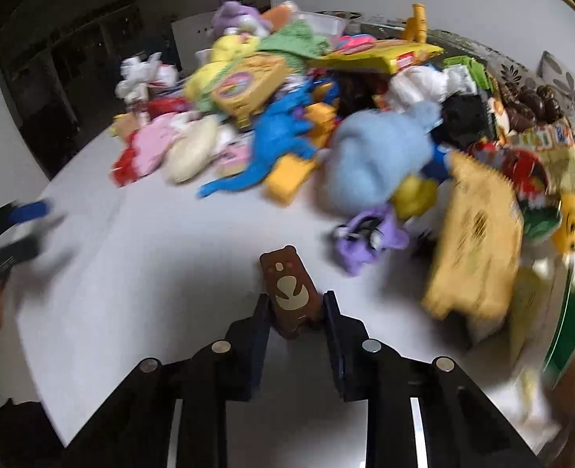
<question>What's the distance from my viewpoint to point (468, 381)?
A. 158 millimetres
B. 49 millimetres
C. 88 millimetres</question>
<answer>B</answer>
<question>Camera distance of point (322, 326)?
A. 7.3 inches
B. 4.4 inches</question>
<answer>B</answer>
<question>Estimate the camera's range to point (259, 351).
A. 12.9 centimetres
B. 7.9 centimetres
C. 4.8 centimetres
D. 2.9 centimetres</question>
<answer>B</answer>
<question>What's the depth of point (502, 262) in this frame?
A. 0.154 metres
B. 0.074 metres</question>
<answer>B</answer>
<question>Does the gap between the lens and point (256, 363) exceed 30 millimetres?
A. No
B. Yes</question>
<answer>B</answer>
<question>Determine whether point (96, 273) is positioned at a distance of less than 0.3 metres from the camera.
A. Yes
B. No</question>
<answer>A</answer>
